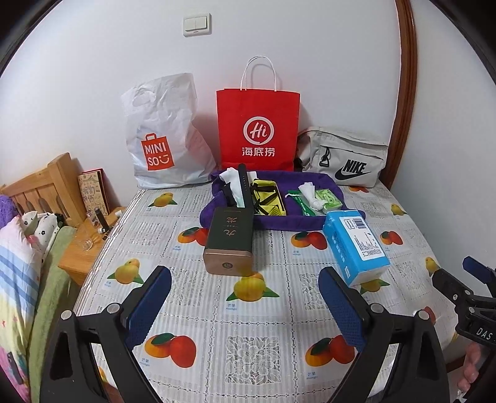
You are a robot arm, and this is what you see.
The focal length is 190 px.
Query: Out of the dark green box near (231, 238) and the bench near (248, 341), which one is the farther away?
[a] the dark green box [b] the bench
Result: a
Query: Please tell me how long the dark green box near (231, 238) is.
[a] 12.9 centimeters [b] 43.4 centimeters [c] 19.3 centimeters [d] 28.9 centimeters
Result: a
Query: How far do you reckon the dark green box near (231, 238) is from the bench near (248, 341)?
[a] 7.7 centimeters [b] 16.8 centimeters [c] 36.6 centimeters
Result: b
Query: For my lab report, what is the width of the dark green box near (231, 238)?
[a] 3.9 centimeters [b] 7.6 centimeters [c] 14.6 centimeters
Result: b
